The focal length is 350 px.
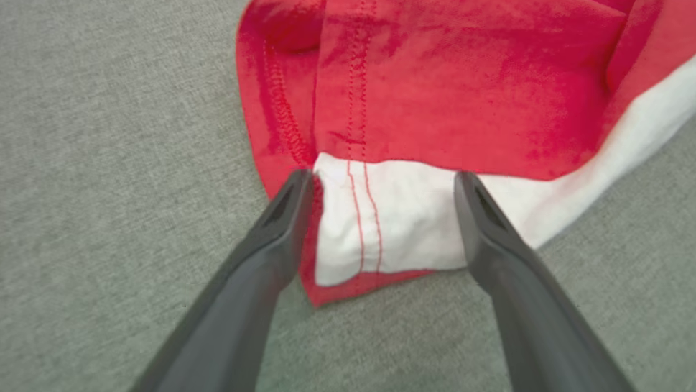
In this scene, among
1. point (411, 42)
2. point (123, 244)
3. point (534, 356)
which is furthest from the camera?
point (411, 42)

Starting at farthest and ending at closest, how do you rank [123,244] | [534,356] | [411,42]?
[411,42]
[123,244]
[534,356]

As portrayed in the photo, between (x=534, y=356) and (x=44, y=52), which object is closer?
(x=534, y=356)

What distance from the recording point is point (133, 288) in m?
0.103

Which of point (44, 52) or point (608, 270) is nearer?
point (608, 270)

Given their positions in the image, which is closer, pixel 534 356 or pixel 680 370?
pixel 534 356

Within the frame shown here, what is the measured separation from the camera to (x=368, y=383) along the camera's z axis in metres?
0.099

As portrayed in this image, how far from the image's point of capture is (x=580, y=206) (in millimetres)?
117

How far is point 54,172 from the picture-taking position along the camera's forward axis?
0.378 ft

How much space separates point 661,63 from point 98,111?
205mm

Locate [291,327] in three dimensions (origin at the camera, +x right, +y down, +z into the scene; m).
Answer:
(-0.016, 0.037, 0.103)

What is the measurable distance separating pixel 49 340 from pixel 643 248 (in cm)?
19.0

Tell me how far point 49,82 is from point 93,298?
3.49 inches

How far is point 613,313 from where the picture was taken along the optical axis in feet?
0.372

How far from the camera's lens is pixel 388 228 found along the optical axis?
10.9 centimetres

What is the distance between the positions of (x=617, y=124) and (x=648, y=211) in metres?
0.039

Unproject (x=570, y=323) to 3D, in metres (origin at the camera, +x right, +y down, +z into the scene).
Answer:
(0.040, 0.023, 0.061)

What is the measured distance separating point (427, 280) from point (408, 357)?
2.2 cm

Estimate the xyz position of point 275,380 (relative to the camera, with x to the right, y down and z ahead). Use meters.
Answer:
(-0.019, 0.048, 0.098)

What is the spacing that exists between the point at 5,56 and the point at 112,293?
4.58 inches

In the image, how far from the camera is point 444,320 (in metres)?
0.107

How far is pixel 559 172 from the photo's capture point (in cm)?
12.6

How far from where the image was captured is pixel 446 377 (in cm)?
10.2
